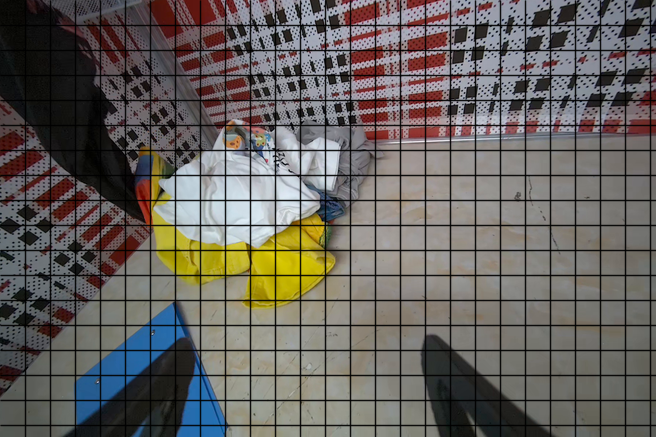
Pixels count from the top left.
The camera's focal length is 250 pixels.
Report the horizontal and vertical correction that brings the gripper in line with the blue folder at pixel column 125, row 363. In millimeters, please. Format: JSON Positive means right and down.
{"right_mm": -272, "down_mm": 266}
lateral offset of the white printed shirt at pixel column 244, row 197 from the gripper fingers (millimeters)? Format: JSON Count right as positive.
{"right_mm": -97}
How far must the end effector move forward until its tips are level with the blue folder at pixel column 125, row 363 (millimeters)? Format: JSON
{"estimate_mm": 173}
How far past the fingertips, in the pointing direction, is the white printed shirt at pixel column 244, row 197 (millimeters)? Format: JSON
{"estimate_mm": 292}
